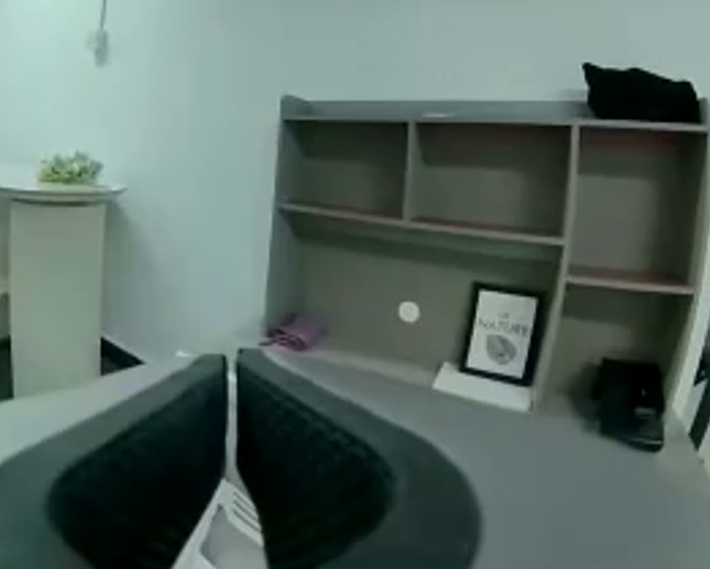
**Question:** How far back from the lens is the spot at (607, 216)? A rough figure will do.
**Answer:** 85 cm.

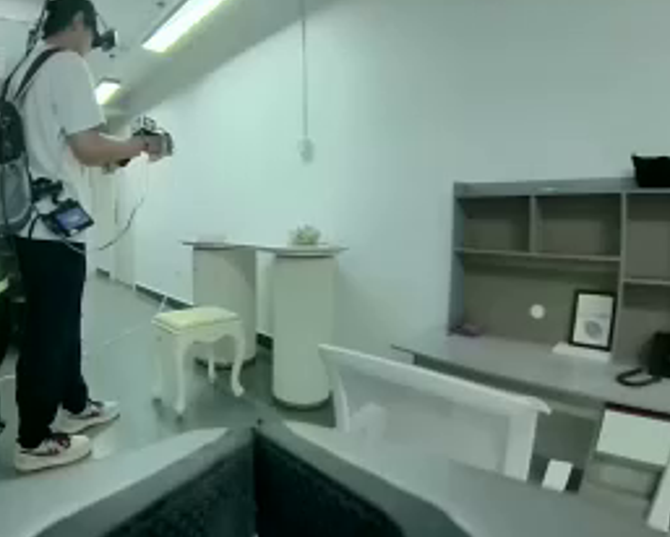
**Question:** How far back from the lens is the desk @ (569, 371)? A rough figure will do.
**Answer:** 118 cm.

